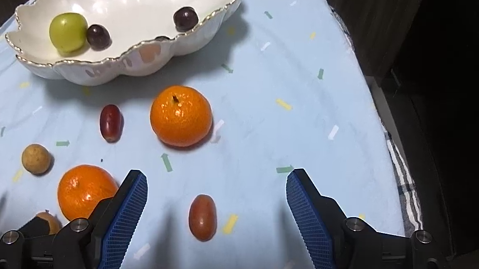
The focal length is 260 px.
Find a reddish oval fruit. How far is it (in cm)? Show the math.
Location: (202, 210)
Opposite edges: (188, 217), (216, 217)
Size in the image = 216 - 188 = 28 px
Physical size: about 1.7 cm
Distance = focal length * physical size / size in the image = 260 * 1.7 / 28 = 15.8 cm
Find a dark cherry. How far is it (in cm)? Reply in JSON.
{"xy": [98, 36], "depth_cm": 25.6}
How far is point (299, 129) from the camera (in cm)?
20.0
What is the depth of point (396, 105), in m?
0.640
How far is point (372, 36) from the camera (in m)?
0.640
